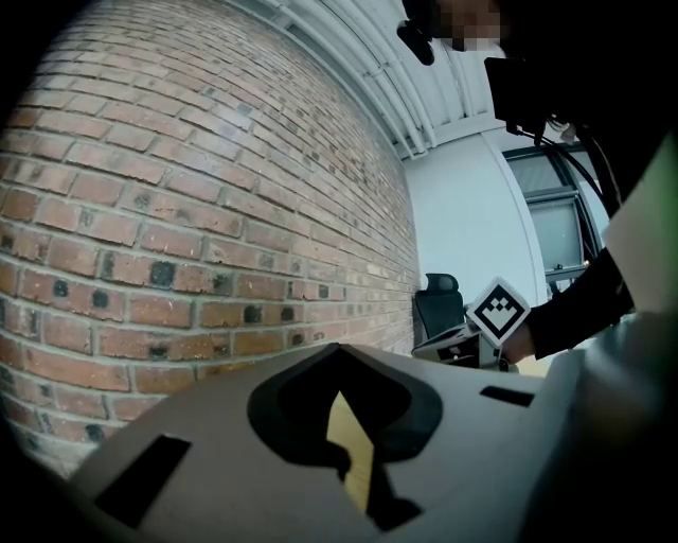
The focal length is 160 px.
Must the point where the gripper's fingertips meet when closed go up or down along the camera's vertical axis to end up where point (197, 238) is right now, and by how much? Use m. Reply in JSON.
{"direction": "up", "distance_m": 0.110}

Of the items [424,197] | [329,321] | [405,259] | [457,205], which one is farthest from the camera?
[424,197]

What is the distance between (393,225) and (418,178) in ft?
3.750

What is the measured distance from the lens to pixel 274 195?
1.209 ft

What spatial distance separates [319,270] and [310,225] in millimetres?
136

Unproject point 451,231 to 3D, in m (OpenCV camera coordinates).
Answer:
(1.126, -0.367, 1.356)

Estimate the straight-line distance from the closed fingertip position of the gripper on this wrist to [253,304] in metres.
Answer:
0.266

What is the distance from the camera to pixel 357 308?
0.587m

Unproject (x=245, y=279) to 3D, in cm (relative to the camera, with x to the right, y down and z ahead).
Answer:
(-18.7, 2.1, 29.9)

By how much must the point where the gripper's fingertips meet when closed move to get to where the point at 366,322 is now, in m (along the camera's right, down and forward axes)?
(0.108, 0.164, 0.510)

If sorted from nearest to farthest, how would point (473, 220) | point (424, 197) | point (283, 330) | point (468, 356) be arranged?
point (468, 356) < point (283, 330) < point (473, 220) < point (424, 197)

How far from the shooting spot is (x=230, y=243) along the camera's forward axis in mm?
281

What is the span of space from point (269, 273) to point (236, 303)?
0.320 feet

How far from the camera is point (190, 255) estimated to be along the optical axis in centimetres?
22.1

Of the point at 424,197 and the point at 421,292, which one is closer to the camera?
the point at 421,292

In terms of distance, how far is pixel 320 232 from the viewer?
48.1cm

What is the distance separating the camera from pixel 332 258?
0.509 metres

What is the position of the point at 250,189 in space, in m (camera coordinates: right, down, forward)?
(-0.199, -0.183, 0.319)

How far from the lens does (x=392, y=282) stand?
877 mm

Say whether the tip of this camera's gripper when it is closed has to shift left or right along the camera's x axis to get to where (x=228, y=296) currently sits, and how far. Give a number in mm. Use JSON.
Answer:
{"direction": "left", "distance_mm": 215}

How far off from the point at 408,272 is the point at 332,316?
88.0cm

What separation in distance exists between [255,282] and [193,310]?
132mm

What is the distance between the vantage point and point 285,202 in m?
0.392

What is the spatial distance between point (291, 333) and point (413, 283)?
1159 millimetres

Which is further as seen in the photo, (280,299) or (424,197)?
(424,197)

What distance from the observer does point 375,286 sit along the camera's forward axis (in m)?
0.715
